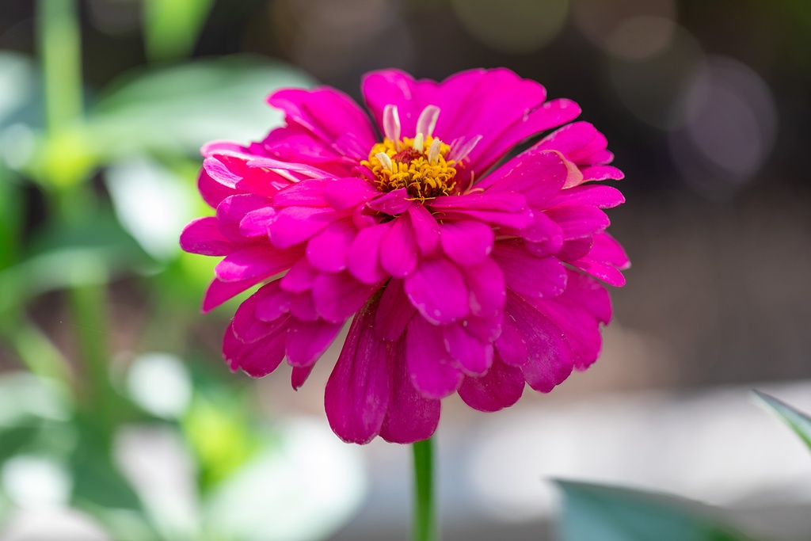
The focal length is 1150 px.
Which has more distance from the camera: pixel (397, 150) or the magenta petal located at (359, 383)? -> pixel (397, 150)
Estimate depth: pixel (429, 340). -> about 8.0 inches
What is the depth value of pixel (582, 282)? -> about 8.7 inches
